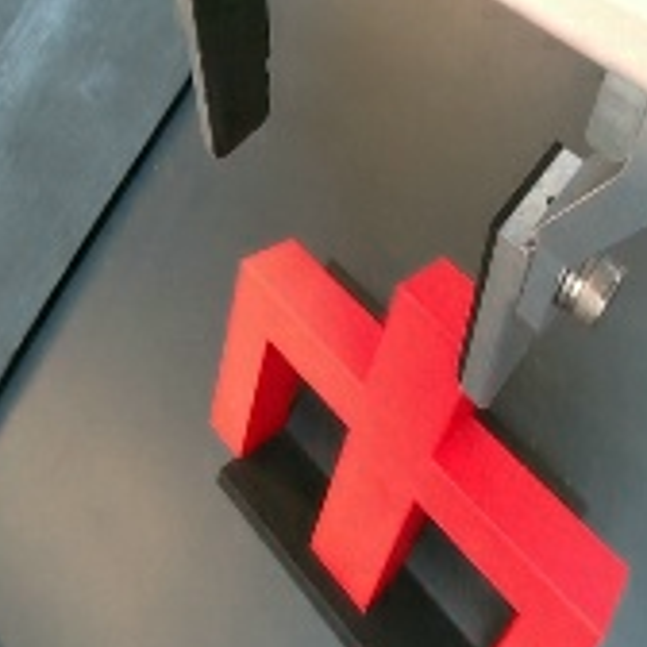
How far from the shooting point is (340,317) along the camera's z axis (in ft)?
0.76

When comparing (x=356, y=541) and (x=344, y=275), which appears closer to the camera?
(x=356, y=541)

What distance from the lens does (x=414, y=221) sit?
0.975 ft

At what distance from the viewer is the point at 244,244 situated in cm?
32.2

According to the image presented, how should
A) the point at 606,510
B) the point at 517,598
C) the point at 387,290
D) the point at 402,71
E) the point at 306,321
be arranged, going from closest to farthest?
the point at 517,598 < the point at 306,321 < the point at 606,510 < the point at 387,290 < the point at 402,71

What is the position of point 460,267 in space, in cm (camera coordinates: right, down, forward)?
(6.4, -2.0, 28.5)

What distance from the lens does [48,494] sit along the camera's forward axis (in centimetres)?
32.4

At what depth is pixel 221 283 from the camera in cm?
32.1

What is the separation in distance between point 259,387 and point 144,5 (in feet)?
0.62

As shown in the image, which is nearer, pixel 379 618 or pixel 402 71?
pixel 379 618

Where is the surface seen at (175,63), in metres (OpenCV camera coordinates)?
(-0.084, -0.110, 0.343)

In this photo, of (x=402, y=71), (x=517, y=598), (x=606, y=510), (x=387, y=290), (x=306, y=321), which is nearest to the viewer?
(x=517, y=598)

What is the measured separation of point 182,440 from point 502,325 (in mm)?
223

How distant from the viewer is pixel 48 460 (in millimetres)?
329

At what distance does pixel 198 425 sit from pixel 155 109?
139 millimetres

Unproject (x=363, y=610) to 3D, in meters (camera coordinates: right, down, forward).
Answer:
(0.016, 0.085, 0.235)

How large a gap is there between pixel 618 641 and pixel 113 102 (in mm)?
317

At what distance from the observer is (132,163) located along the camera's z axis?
35.5cm

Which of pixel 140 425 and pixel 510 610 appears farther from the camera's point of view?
pixel 140 425

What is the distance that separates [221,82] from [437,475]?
114mm

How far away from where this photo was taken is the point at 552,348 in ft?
0.87

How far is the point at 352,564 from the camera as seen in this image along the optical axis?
0.765ft

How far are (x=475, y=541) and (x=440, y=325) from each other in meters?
0.06
